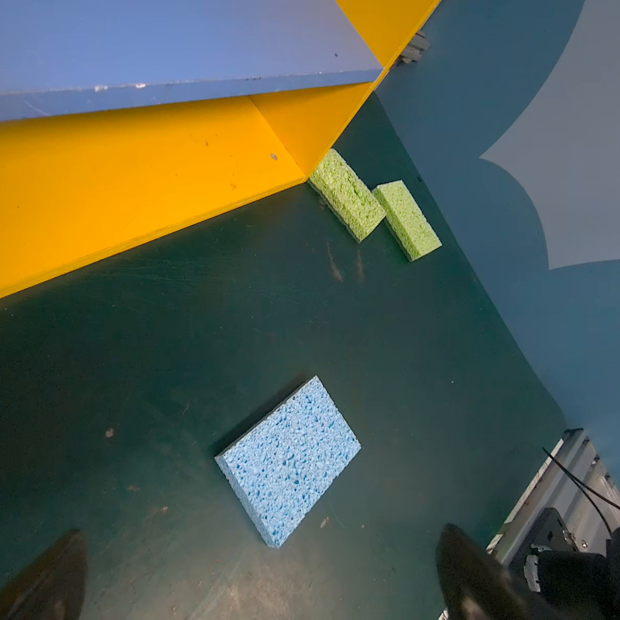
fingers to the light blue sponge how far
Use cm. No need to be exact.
19 centimetres
